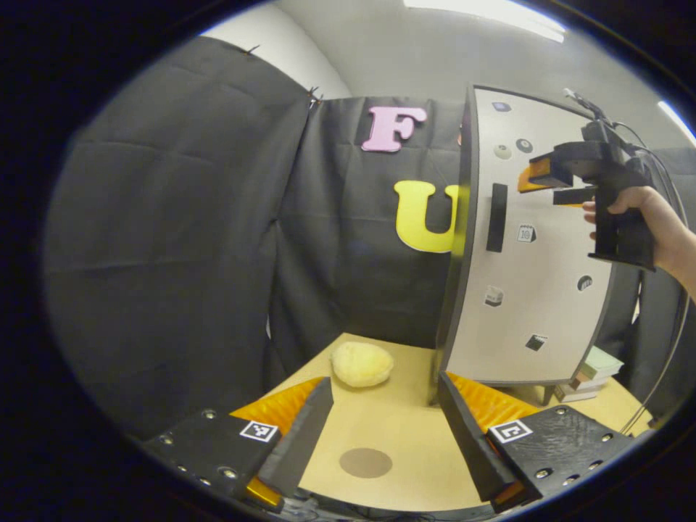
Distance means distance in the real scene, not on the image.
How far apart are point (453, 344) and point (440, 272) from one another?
0.557 m

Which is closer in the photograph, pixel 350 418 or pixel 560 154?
pixel 560 154

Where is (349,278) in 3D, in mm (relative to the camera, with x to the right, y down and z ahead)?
(7, 83, 992)

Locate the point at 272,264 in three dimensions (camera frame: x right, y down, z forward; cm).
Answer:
(-35.1, 1.6, 102.8)

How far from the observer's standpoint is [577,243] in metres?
0.258

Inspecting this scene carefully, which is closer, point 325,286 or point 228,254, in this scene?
point 228,254

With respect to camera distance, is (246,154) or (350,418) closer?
(350,418)

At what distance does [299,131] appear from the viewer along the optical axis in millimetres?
1042

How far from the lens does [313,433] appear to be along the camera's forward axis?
0.097m

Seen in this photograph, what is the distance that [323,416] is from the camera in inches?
4.82

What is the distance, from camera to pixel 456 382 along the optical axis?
0.119 metres

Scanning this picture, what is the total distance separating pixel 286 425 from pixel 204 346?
2.858 feet

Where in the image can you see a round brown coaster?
(365, 462)

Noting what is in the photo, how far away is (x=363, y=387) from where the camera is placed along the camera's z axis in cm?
60.5

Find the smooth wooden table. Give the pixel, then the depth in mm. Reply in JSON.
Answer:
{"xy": [401, 428], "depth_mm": 415}

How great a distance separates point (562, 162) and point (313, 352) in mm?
1202

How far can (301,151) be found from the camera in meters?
1.059

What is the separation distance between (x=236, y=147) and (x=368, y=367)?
1.020 meters

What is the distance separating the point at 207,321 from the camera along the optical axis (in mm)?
739
